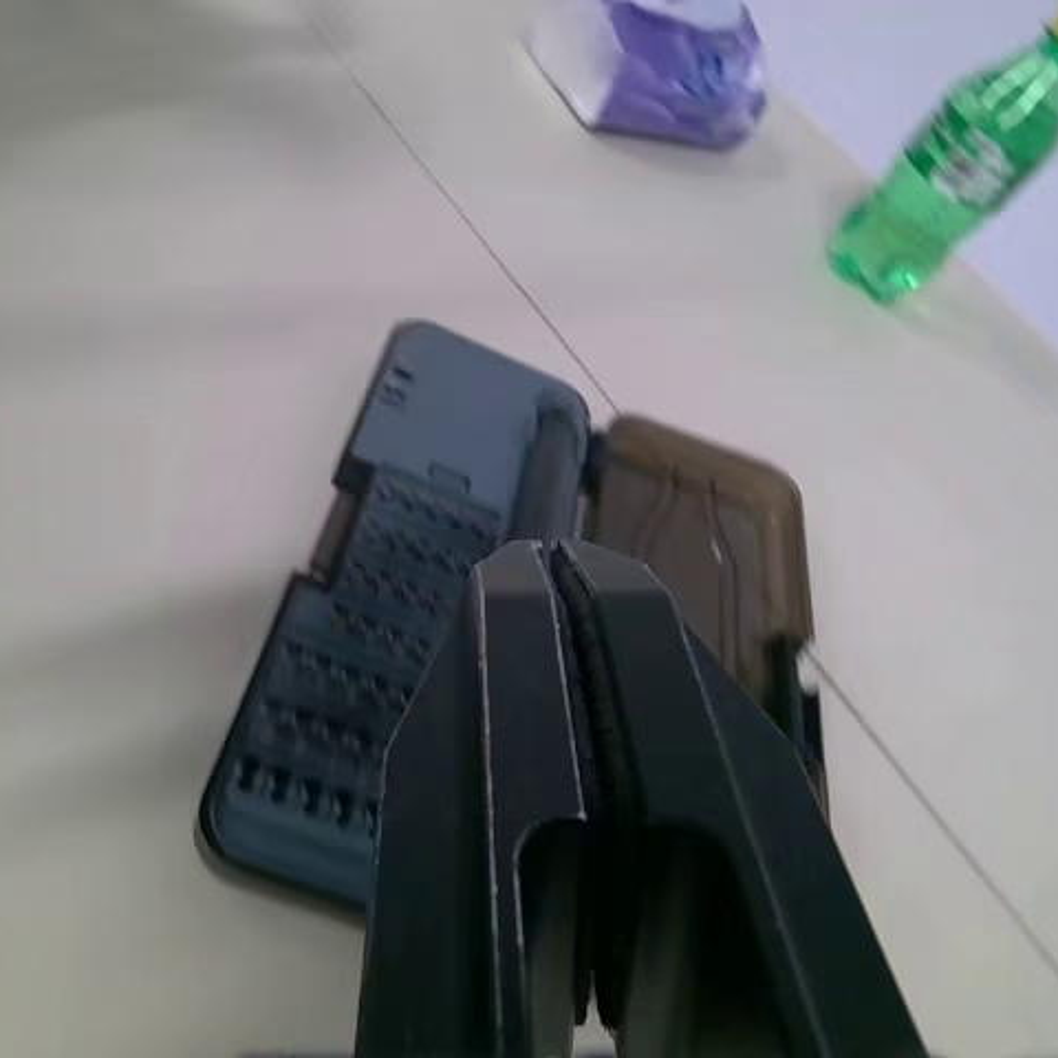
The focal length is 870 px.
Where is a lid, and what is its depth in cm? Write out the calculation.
Location: (679, 501)
Edges: (608, 432), (813, 627)
Size in the image = sqrt((813 - 608)**2 + (627 - 432)**2) = 283 px
Physical size ~ 9.9 cm
Distance from the camera = focal length * physical size / size in the image = 870 * 9.9 / 283 = 30.4 cm
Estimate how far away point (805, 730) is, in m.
0.27
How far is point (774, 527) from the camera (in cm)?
32.1
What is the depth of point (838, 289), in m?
0.49
